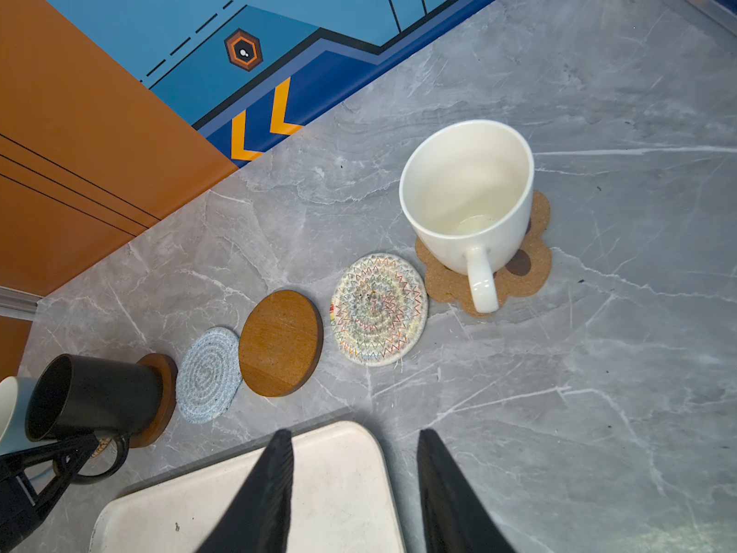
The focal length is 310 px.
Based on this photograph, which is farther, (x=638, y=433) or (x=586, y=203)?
(x=586, y=203)

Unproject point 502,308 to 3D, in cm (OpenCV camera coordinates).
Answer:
(11.2, 2.5, 26.6)

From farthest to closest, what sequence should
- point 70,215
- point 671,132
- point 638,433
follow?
1. point 70,215
2. point 671,132
3. point 638,433

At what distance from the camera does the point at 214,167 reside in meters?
0.519

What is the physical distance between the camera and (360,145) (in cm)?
39.9

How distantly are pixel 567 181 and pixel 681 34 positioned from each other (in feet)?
0.514

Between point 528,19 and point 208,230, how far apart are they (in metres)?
0.498

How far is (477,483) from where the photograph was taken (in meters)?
0.235

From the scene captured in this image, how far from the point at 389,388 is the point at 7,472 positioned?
1.043ft

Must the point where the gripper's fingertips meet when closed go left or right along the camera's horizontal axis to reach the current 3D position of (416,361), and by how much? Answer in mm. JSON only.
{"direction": "right", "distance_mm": 46}

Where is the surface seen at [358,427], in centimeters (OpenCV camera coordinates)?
(-0.9, 12.3, 27.3)

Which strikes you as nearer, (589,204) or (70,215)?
(589,204)

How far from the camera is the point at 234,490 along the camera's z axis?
1.027 feet

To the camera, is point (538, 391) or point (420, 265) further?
point (420, 265)

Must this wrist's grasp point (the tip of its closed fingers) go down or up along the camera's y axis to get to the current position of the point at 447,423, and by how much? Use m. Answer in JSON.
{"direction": "down", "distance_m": 0.063}

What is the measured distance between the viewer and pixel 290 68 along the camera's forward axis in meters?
0.419

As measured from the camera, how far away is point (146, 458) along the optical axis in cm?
38.2

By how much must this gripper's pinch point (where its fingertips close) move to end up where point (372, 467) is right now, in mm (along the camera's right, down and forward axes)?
(7, 101, 169)

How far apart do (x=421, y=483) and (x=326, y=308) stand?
0.256 metres

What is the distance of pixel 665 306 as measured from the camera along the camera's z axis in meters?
0.222

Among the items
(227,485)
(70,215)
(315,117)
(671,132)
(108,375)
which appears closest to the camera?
(671,132)

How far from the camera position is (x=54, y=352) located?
0.562 m

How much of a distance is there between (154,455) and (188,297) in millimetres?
189

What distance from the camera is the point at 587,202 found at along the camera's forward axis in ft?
0.866

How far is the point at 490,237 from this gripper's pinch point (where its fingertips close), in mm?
136

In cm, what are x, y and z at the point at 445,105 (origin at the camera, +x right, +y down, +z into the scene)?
(9.0, -18.7, 36.1)

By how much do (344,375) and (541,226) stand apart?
21.9 centimetres
